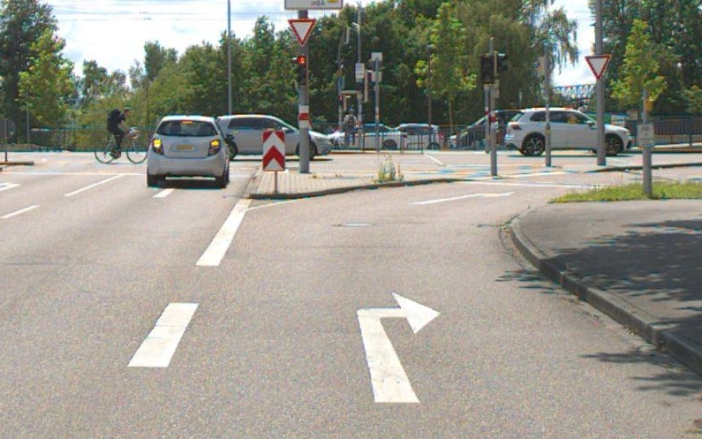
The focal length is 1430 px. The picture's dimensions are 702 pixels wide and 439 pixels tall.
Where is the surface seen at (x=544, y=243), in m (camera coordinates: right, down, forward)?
(2.22, 0.26, 16.49)

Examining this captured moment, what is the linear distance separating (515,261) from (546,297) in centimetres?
301

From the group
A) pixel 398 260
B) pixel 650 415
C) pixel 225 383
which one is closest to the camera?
pixel 650 415

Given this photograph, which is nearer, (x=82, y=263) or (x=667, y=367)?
(x=667, y=367)

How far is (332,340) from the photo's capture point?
9922 mm

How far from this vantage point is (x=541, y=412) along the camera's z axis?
25.1 feet

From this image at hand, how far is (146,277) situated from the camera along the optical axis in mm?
13471

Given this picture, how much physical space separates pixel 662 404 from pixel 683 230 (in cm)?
918

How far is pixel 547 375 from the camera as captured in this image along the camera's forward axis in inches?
341

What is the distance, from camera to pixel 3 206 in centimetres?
2364

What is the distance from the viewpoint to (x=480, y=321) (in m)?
10.9

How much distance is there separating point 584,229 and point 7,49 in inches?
1044

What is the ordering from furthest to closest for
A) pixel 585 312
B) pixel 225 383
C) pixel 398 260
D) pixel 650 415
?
pixel 398 260 > pixel 585 312 > pixel 225 383 > pixel 650 415

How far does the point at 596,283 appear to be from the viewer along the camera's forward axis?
1272 cm

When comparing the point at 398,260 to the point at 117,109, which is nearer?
the point at 398,260

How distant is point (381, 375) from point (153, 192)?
65.6ft

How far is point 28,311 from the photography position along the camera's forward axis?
36.4ft

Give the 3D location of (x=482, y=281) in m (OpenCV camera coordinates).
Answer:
(1.24, 0.56, 13.61)

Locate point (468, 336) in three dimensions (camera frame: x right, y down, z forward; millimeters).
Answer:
(822, 785, 10088)

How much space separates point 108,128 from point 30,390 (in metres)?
37.3

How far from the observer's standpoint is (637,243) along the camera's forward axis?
51.4ft

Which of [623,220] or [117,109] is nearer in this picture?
[623,220]

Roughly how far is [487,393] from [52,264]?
24.4 ft
